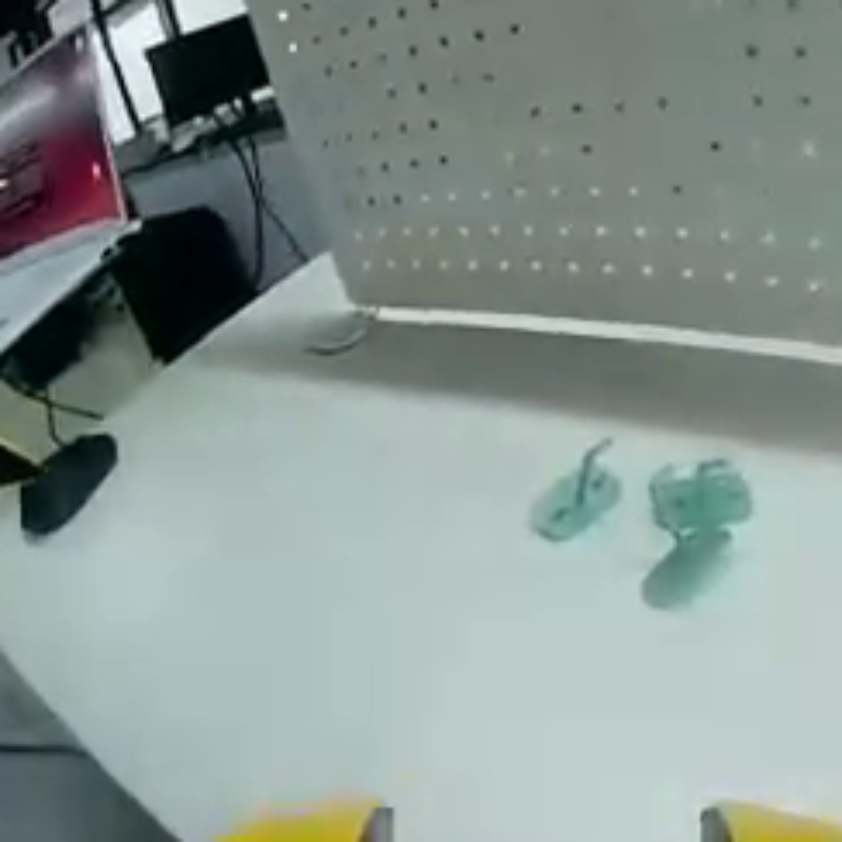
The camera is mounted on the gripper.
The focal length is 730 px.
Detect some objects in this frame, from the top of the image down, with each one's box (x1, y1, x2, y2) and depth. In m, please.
black monitor: [145, 17, 269, 131], 2.393 m
black chair: [110, 207, 252, 362], 2.471 m
green plastic hook: [531, 438, 621, 542], 0.345 m

